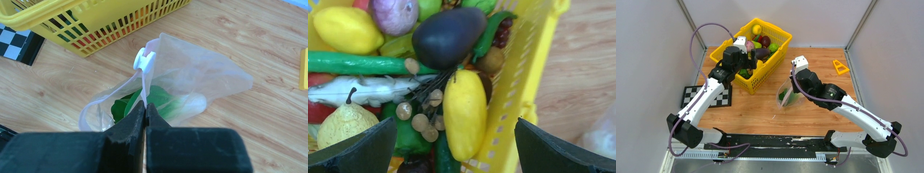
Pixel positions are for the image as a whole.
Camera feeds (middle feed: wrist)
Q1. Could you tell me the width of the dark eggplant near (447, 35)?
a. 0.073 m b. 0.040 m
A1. a. 0.073 m

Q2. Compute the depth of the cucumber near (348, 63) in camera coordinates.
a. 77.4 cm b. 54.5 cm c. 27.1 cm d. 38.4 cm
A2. c. 27.1 cm

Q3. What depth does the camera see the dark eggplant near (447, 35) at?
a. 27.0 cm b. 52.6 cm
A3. a. 27.0 cm

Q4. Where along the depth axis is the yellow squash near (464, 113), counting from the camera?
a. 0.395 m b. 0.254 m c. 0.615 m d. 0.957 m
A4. b. 0.254 m

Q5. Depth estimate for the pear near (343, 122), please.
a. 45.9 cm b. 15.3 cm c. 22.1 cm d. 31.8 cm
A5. c. 22.1 cm

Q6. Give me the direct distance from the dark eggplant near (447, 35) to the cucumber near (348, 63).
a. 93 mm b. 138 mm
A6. b. 138 mm

